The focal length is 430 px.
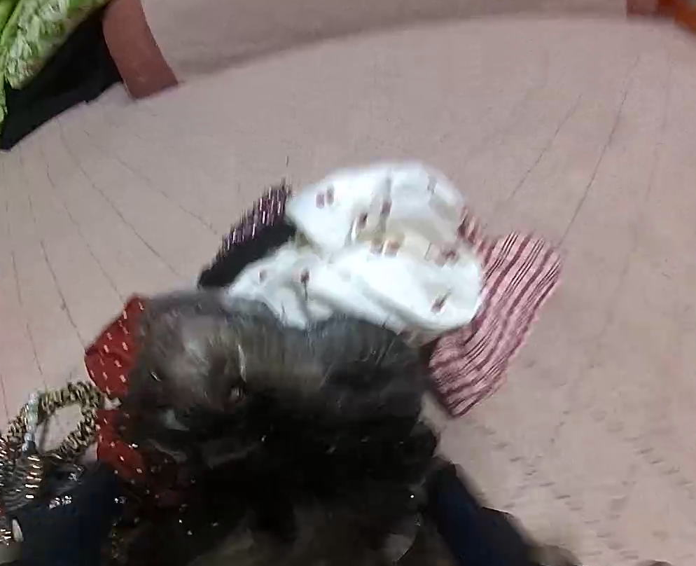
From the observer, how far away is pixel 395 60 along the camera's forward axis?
357mm

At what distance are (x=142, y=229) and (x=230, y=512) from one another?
227mm

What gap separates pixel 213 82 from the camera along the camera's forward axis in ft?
1.490

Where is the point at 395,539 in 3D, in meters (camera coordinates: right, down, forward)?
(0.014, 0.063, 0.094)

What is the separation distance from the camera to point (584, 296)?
0.165 meters

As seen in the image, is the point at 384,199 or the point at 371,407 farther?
the point at 384,199

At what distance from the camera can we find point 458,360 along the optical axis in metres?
0.137

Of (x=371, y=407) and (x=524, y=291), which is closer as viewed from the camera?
(x=371, y=407)

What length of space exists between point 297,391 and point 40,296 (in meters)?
0.256

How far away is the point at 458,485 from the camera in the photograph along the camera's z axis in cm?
9.5

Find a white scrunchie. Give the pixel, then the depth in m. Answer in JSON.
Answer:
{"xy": [386, 258], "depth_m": 0.124}

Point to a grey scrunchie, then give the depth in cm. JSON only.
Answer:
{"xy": [281, 370], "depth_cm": 10.0}

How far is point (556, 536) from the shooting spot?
0.108m

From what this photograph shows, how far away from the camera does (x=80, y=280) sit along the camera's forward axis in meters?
0.248

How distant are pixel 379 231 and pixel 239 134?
240mm

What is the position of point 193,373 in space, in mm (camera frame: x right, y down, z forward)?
(-37, 22, 99)

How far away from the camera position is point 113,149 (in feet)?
1.287

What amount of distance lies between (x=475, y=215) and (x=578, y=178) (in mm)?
69

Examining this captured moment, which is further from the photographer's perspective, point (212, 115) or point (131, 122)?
point (131, 122)
